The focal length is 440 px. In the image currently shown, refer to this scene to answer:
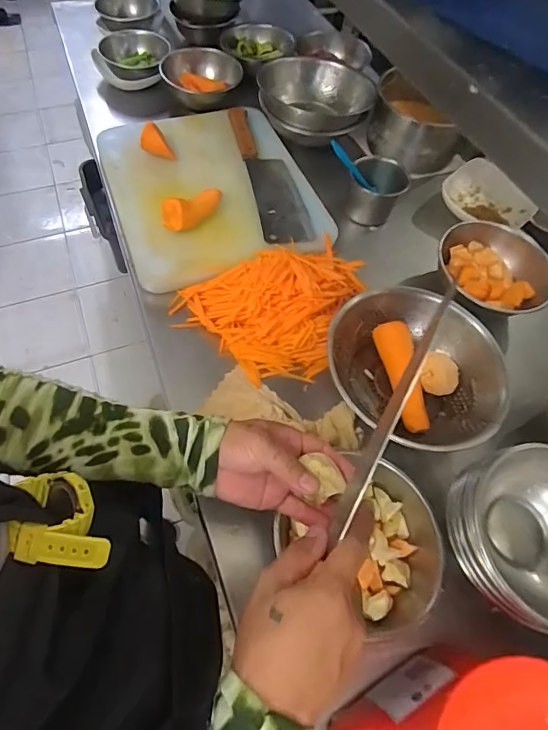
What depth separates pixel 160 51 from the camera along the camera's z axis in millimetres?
860

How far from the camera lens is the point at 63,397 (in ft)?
1.354

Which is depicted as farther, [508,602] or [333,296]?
[333,296]

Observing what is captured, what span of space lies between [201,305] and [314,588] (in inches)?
16.82

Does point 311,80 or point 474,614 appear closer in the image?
point 474,614

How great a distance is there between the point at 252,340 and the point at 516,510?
357mm

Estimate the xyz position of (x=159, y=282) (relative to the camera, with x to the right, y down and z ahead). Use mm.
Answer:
(-181, -132, 666)

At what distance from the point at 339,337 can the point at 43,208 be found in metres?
1.636

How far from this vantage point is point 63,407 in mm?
409

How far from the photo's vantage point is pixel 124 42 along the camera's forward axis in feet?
2.769

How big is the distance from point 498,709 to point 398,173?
713mm

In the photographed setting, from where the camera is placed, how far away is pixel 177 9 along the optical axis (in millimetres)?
910

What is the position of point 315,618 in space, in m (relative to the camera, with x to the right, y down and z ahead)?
(0.024, 0.158, 0.316)

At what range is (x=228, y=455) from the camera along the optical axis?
0.423m

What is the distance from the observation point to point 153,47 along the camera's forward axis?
0.857 m

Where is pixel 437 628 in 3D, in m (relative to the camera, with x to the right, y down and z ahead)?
(0.171, 0.276, 0.549)

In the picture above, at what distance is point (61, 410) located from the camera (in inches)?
15.96

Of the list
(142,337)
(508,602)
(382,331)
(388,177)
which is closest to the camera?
(508,602)

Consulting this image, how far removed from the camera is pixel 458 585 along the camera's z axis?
23.18 inches

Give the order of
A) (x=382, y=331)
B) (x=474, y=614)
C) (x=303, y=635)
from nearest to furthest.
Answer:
(x=303, y=635), (x=474, y=614), (x=382, y=331)

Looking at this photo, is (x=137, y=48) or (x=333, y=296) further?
(x=137, y=48)

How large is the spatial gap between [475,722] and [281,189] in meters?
0.683

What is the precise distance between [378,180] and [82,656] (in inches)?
30.47
